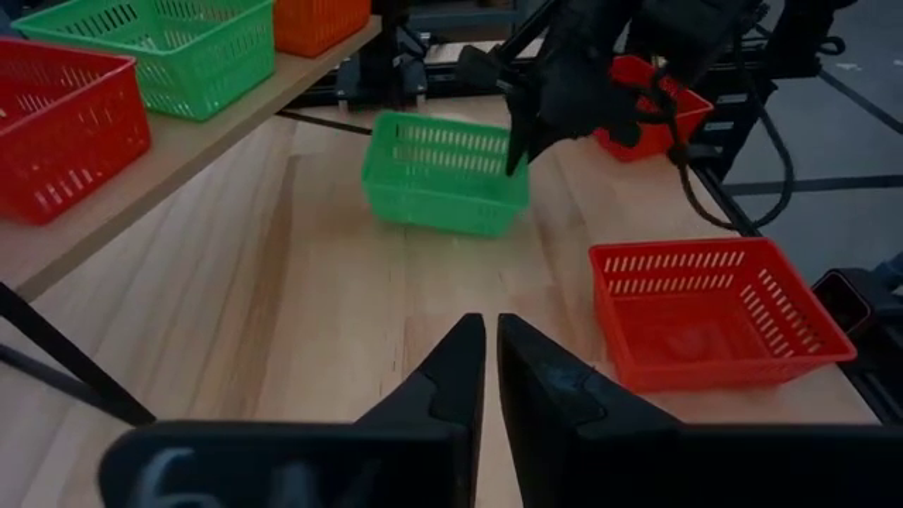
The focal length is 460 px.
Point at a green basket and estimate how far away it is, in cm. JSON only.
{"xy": [431, 146], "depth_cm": 51.5}
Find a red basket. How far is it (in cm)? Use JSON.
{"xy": [716, 322], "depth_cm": 38.7}
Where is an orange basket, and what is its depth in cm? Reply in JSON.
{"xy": [315, 23], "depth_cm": 38.8}
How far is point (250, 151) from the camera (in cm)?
57.0
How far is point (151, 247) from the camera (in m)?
0.46
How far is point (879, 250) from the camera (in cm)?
162.3
